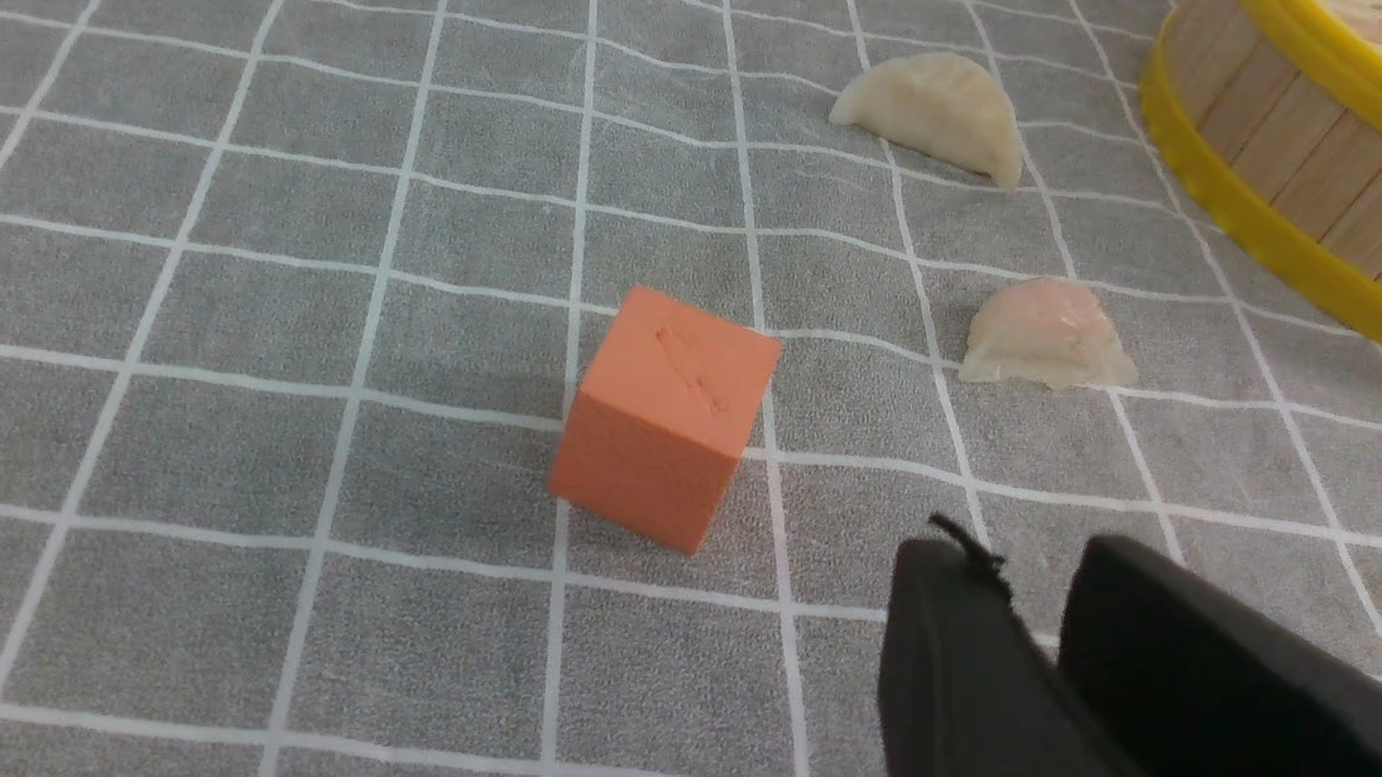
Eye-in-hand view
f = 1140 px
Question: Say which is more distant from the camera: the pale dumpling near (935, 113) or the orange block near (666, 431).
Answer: The pale dumpling.

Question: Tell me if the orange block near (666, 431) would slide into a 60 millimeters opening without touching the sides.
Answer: Yes.

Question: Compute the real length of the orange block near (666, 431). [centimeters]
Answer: 4.8 centimeters.

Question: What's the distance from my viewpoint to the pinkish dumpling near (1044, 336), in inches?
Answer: 12.2 inches.

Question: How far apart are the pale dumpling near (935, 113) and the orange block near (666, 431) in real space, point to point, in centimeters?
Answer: 18.9 centimeters.

